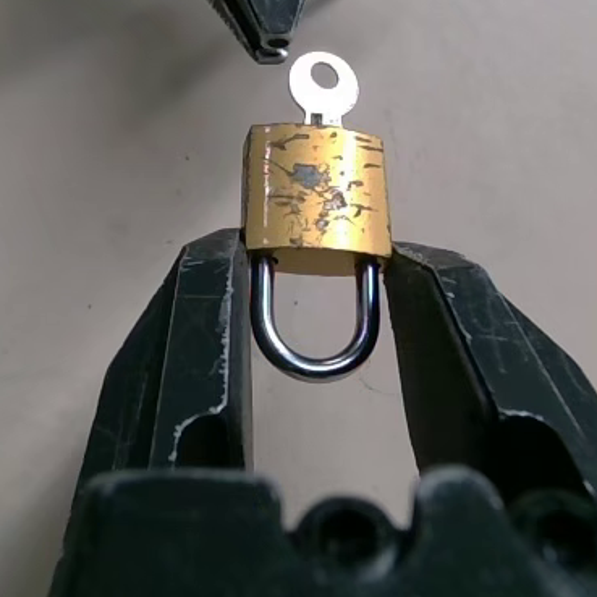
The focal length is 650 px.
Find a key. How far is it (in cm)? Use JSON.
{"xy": [321, 86], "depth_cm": 12.3}
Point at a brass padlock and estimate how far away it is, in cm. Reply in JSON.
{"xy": [317, 201], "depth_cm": 10.2}
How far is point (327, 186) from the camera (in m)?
0.10
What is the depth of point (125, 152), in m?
0.17
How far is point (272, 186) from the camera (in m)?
0.10
